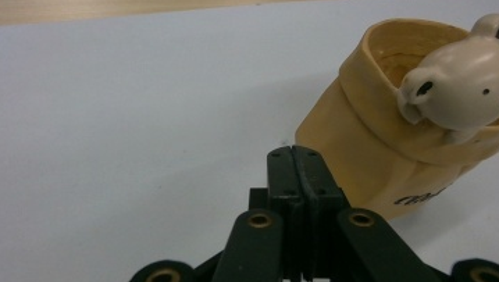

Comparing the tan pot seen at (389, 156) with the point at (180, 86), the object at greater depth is the point at (180, 86).
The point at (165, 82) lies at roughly 0.202 m from the camera.
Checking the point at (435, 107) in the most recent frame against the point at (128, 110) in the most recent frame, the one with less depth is the point at (435, 107) in the most recent frame.
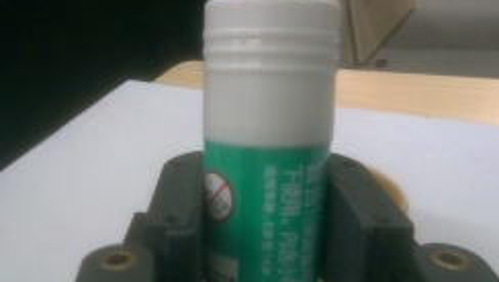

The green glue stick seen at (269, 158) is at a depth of 0.076 m.
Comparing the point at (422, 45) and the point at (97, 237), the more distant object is the point at (422, 45).
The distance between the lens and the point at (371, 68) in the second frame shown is 1.807 m.
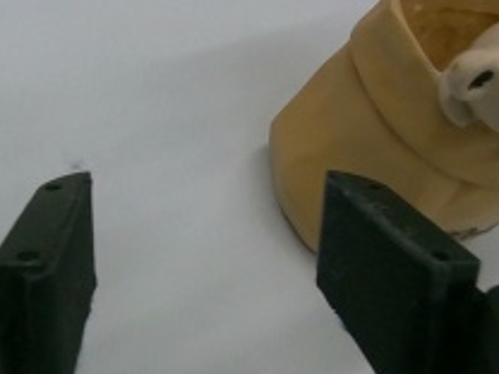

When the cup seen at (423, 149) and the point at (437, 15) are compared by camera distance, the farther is the point at (437, 15).
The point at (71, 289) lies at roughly 0.079 m from the camera.
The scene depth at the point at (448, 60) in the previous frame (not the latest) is 1.725 m.
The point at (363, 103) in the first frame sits 0.118 m from the camera.
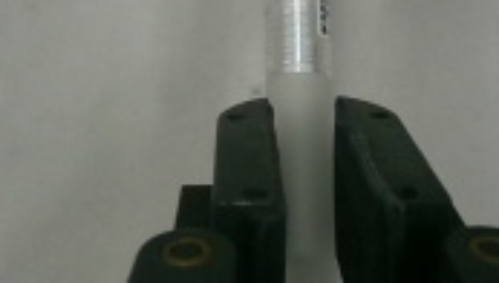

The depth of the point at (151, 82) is 0.140 m.
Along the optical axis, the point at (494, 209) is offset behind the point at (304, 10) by 0.051 m.
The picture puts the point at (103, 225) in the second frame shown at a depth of 0.354 m.
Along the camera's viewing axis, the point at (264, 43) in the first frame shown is 0.250 m out.
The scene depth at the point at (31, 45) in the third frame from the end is 0.859 m.
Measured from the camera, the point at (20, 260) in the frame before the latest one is 0.070 m away.
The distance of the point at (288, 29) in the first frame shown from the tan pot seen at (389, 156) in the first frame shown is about 0.185 m.
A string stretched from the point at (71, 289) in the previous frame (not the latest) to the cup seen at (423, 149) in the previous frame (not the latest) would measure 0.094 m.
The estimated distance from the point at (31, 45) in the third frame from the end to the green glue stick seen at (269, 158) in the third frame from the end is 0.916 m.
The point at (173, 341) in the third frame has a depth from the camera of 0.155 m.
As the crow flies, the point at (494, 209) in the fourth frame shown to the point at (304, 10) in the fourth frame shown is 0.077 m.
